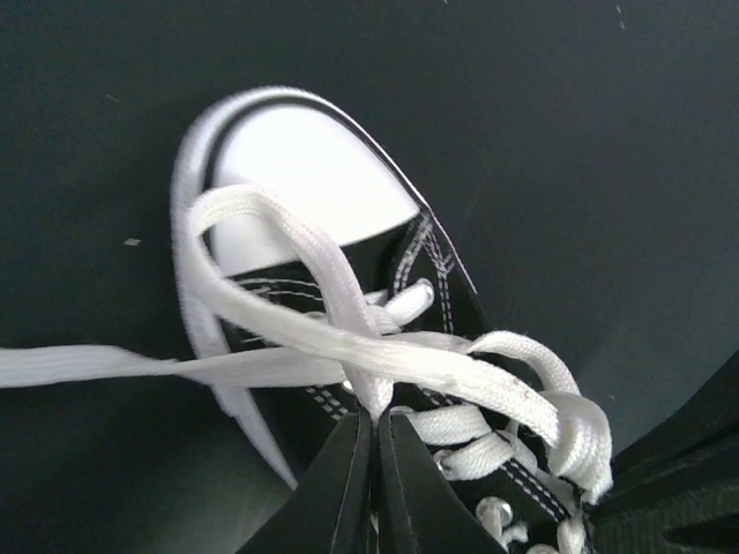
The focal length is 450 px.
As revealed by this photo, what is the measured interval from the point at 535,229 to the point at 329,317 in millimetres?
144

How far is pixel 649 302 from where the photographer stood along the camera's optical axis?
243 millimetres

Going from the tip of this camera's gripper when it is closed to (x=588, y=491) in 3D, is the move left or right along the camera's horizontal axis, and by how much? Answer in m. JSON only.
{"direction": "right", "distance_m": 0.052}

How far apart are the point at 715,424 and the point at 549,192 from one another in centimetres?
14.6

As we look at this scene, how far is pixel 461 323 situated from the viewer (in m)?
0.15

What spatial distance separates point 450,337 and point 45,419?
4.30 inches

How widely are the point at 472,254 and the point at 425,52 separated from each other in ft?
0.33

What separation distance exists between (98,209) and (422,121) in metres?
0.13

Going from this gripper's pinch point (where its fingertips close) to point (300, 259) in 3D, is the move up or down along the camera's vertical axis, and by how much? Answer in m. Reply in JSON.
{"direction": "up", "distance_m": 0.039}

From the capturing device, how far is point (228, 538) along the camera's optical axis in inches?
5.02

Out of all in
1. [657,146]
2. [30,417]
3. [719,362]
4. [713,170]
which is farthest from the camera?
[713,170]

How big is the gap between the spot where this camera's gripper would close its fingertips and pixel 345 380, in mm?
23

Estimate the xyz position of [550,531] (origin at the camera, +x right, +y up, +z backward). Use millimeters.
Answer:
(46, -64, -114)

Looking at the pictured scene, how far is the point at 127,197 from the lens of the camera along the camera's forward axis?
0.456ft

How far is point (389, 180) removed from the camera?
0.466 ft

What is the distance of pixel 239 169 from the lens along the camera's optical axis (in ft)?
0.39

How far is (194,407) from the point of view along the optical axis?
0.13 meters

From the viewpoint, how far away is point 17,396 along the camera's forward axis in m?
0.12

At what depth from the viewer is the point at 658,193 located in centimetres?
27.6

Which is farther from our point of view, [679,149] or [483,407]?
[679,149]

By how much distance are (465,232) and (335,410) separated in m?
0.11

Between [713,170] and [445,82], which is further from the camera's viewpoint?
[713,170]

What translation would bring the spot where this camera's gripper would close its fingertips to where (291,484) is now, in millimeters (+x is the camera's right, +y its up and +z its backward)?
(-22, -21, -24)

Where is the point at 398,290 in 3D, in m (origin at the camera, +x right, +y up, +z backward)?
(0.008, -0.003, -0.131)

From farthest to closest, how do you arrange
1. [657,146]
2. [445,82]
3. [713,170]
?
1. [713,170]
2. [657,146]
3. [445,82]

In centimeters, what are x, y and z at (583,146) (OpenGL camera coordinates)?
(11.9, 7.6, -25.2)

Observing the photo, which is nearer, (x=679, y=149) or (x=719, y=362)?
(x=719, y=362)
